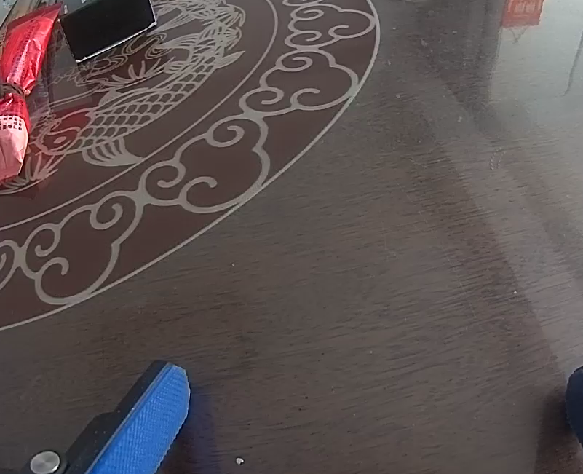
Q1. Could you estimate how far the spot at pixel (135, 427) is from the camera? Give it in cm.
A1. It's about 8.7 cm away.

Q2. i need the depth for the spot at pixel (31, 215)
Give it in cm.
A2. 17.0 cm from the camera.

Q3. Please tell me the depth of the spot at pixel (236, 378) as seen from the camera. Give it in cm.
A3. It's roughly 11.8 cm from the lens.

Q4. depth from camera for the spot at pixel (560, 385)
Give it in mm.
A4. The spot at pixel (560, 385) sits about 100 mm away.

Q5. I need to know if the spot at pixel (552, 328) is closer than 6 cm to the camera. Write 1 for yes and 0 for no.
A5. 0

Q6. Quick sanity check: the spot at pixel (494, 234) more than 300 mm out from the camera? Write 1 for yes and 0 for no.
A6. 0

